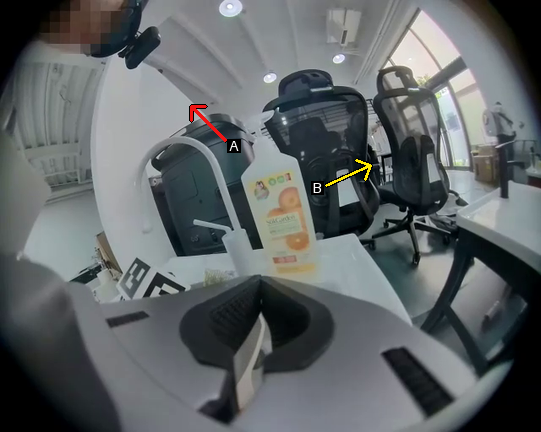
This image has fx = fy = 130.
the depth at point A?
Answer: It's 187.7 cm away.
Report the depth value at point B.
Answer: It's about 71.4 cm away.
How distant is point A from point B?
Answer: I'd say 310.2 cm.
